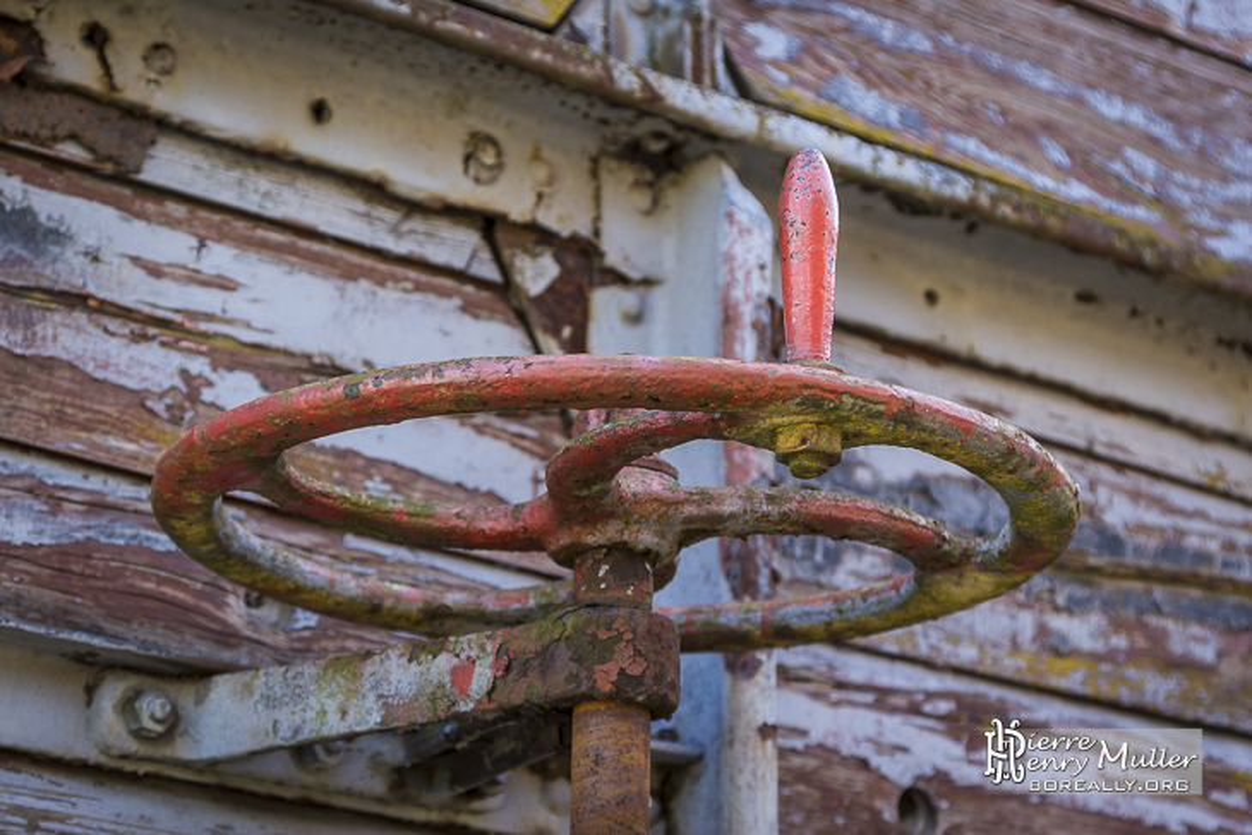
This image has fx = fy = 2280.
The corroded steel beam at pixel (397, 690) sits 3.9 feet from the camera.
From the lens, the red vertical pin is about 3.5 feet away.
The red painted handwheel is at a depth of 3.7 feet.
